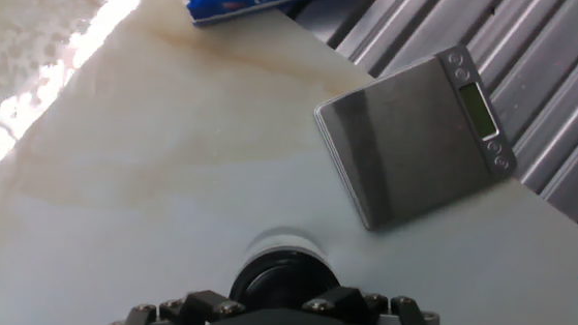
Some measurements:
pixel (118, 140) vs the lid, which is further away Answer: pixel (118, 140)
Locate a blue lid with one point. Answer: No blue lid visible.
